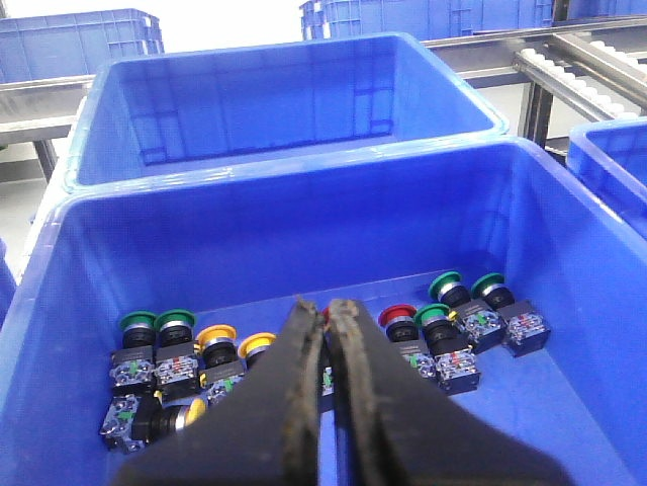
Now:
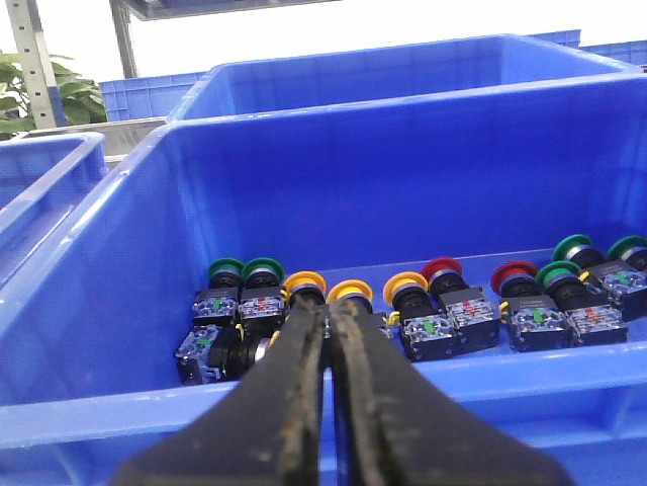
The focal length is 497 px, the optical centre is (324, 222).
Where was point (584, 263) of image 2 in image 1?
[453, 301]
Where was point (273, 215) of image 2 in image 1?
[181, 267]
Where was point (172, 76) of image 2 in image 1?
[44, 15]
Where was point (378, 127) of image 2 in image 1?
[280, 191]
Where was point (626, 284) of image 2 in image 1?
[483, 324]
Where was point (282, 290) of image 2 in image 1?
[196, 344]
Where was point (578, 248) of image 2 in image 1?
[450, 285]
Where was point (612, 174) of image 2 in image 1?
[480, 215]
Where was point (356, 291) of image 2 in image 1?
[264, 343]
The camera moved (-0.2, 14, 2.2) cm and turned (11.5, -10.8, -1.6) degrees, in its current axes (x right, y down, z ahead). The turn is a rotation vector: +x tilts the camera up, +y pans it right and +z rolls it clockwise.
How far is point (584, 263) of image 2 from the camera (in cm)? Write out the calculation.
Same point in image 1: (453, 301)
Lens distortion: small
With the camera's turn undone = (453, 301) rotated by (-11.5, 10.8, 1.6) degrees = (567, 424)
Shift in y = 424 - 263 = 161 px
Pixels from centre = 424 - 222 = 202 px
Depth = (focal length × move down - pixels from centre × move ahead) / shift = (497 × 14 - 202 × 2.2) / 161 = (6958 - 444.4) / 161 = 6513.6 / 161 = 40.5 cm
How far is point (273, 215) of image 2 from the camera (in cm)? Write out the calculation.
Same point in image 1: (181, 267)
Lens distortion: small
With the camera's turn undone = (181, 267) rotated by (-11.5, 10.8, 1.6) degrees = (273, 365)
Shift in y = 365 - 215 = 150 px
Pixels from centre = 365 - 222 = 143 px
Depth = (focal length × move down - pixels from centre × move ahead) / shift = (497 × 14 - 143 × 2.2) / 150 = (6958 - 314.6) / 150 = 6643.4 / 150 = 44.3 cm
